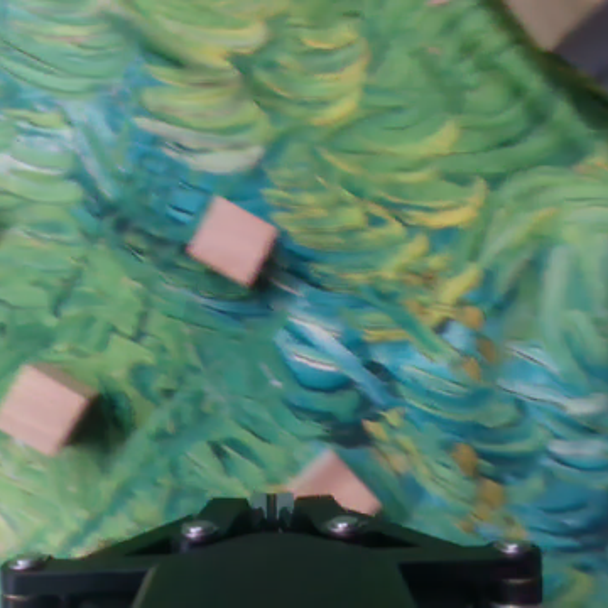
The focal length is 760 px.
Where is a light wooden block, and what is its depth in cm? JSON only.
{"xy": [46, 402], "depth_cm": 33.2}
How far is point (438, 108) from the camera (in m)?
0.374
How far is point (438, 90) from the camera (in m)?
0.374
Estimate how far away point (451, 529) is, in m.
0.366
